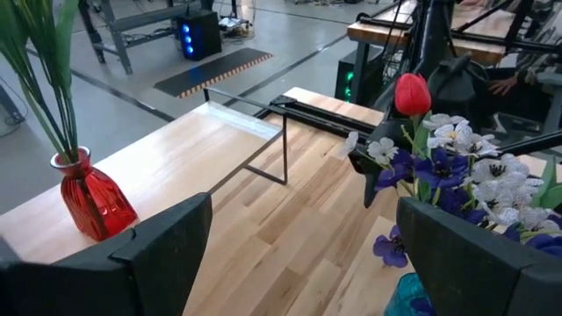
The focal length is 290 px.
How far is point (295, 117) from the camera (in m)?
0.83
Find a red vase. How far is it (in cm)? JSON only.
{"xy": [102, 211], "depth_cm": 32.8}
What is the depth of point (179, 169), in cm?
44.2
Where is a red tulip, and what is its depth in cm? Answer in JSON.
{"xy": [413, 97], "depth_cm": 30.3}
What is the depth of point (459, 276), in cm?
7.7
